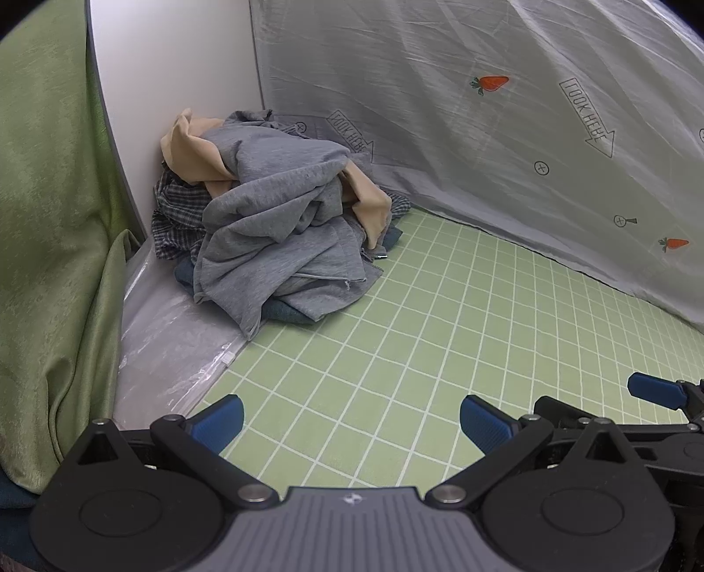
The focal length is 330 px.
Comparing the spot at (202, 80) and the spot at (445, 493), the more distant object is the spot at (202, 80).
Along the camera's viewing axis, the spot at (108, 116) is 30.9 cm out.
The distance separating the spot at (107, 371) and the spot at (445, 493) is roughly 39.3 cm.
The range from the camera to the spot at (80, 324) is 32.5 cm.
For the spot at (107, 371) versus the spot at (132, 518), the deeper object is the spot at (107, 371).
